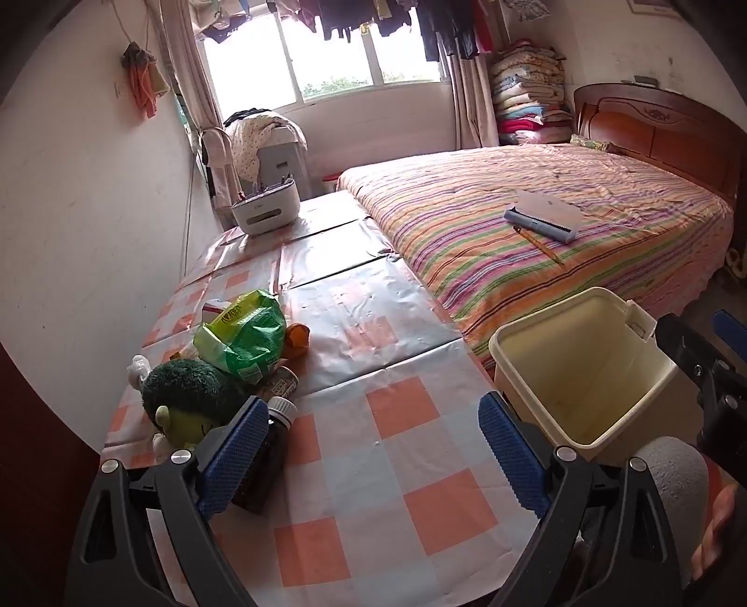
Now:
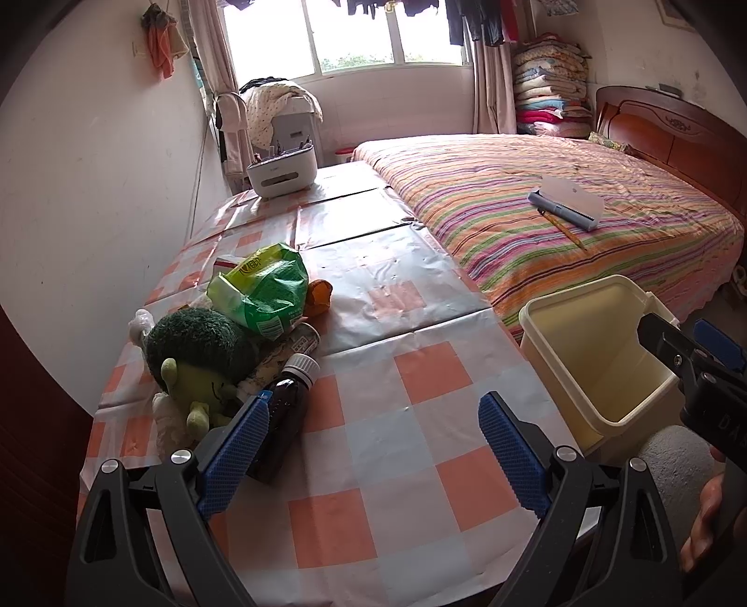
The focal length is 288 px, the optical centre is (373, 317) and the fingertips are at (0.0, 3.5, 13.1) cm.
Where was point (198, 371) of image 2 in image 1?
[188, 416]
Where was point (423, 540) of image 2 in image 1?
[393, 563]
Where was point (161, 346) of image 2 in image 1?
[156, 394]
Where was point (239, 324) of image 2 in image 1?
[223, 371]
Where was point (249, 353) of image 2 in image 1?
[234, 395]
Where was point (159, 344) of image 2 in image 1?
[154, 392]
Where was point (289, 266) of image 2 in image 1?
[266, 313]
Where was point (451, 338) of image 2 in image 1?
[421, 372]
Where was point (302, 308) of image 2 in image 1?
[280, 353]
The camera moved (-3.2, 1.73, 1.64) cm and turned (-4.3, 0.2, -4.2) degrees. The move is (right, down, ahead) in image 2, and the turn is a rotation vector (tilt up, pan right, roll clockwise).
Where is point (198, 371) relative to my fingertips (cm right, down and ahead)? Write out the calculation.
Match in image 1: (188, 416)
Lens distortion: too large to triangulate
Depth by eye ≈ 20.1 cm
Right of the camera ≈ -14.4 cm
Down from the camera ≈ 4.4 cm
From the fingertips = (right, down, depth) − fingertips = (-14.4, 4.4, 20.1) − (0.0, 3.5, 13.1) = (-14.4, 0.9, 7.0) cm
If I closed now, would that point be between the fingertips? no
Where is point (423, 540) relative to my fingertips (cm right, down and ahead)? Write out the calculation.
Match in image 1: (393, 563)
Lens distortion: too large to triangulate
Depth by eye ≈ 14.6 cm
Right of the camera ≈ 3.3 cm
Down from the camera ≈ 14.8 cm
From the fingertips = (right, down, depth) − fingertips = (3.3, 14.8, 14.6) − (0.0, 3.5, 13.1) = (3.3, 11.3, 1.5) cm
If I closed now, would that point be between the fingertips? no
